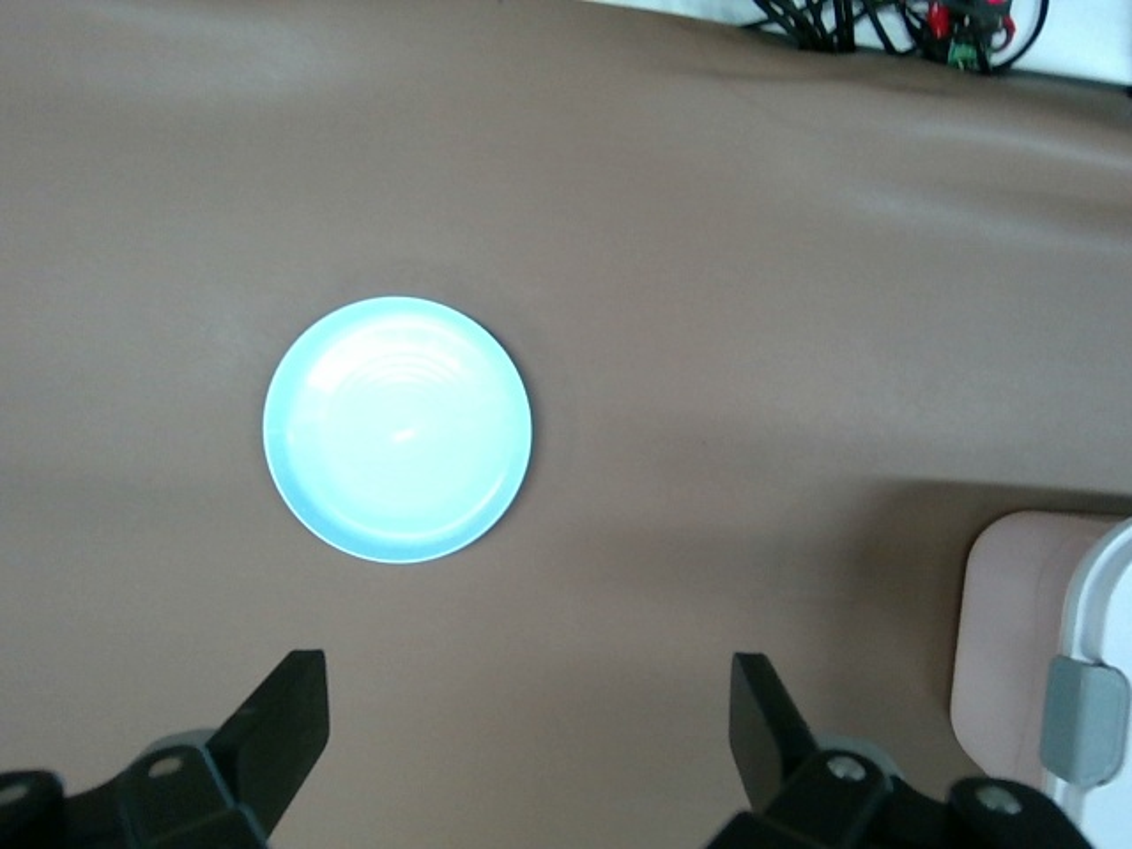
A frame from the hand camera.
Give the pixel coordinates of the blue plate. Answer: (398,430)
